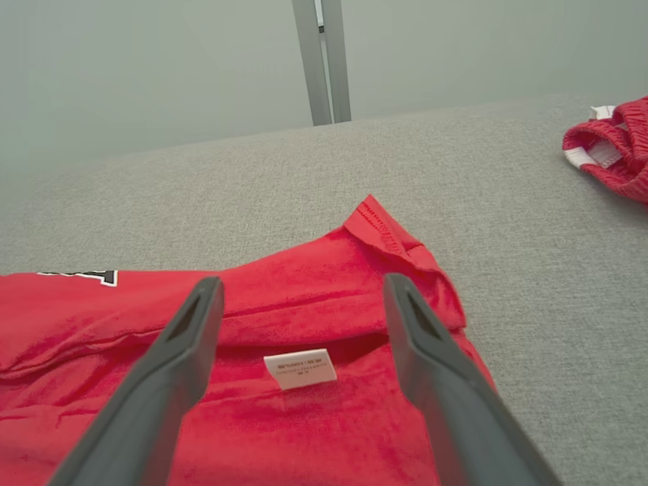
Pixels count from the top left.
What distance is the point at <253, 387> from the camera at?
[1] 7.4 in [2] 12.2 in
[1]
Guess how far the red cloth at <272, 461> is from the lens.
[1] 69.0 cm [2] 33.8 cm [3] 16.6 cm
[3]
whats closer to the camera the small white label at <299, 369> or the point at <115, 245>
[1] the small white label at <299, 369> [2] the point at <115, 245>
[1]
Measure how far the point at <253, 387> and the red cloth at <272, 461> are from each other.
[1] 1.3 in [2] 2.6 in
[1]
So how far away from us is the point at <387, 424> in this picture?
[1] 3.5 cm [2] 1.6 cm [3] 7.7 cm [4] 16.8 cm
[4]
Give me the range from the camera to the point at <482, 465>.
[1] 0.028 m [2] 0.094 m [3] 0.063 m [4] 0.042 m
[3]
